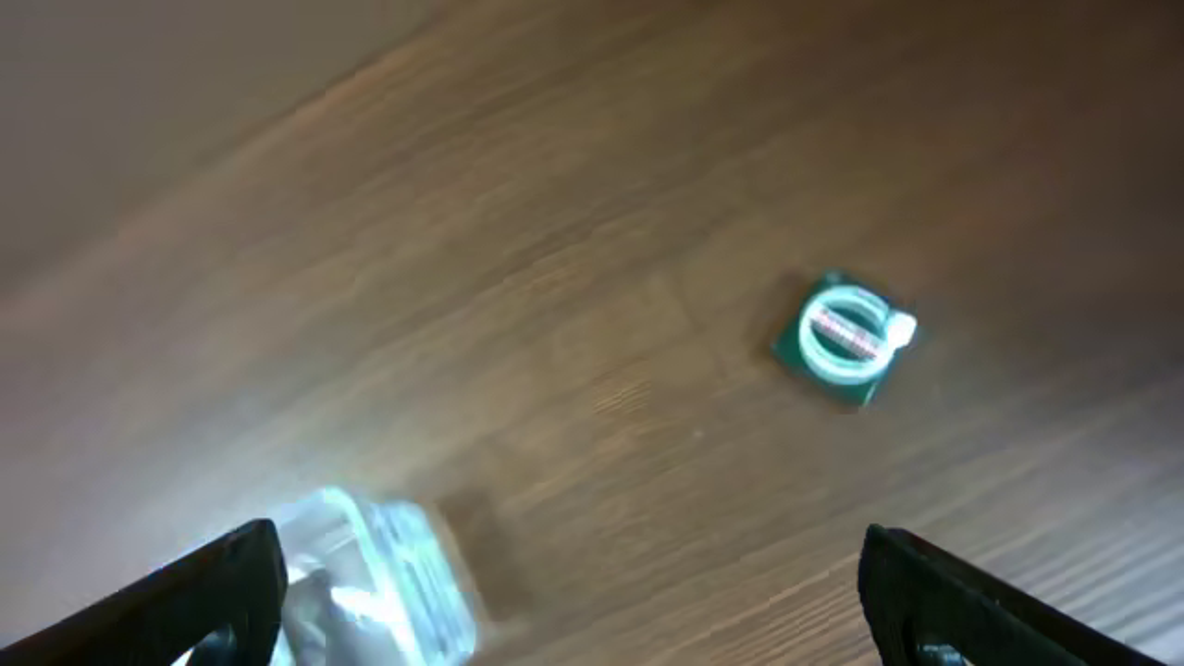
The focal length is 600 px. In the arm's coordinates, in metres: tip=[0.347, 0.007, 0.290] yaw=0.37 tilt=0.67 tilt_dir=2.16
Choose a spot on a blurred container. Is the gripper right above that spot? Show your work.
Blurred container: pixel (372, 583)
Spot straight below the gripper: (665, 487)
Gap right in the image: about -0.165 m
Gap up in the image: about -0.054 m
Image right, in the arm's axes = (cos(yaw), sin(yaw)) = (cos(0.37), sin(0.37)) = (0.932, 0.362)
Image up, in the arm's axes = (-sin(yaw), cos(yaw)) = (-0.362, 0.932)
Move = gap right * image right + gap up * image up = -0.165 * (0.932, 0.362) + (-0.054) * (-0.362, 0.932) = (-0.134, -0.110) m
Goal = tip + move = (0.347, 0.007) + (-0.134, -0.110) = (0.213, -0.103) m
Length of the move = sqrt((-0.134)^2 + (-0.110)^2) = 0.173 m
Lined up (within 0.02 m)? 0.173 >= 0.02, so no
